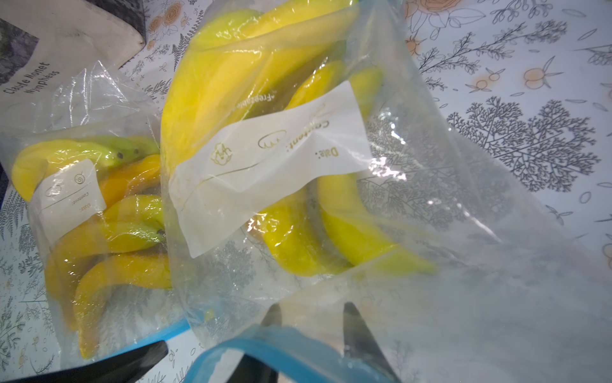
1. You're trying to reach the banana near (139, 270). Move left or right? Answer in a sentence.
The side of the gripper that the banana near (139, 270) is on is the left.
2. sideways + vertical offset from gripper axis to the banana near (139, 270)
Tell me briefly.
It's 171 millimetres left and 72 millimetres down.
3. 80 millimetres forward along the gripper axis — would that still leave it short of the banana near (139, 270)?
Yes.
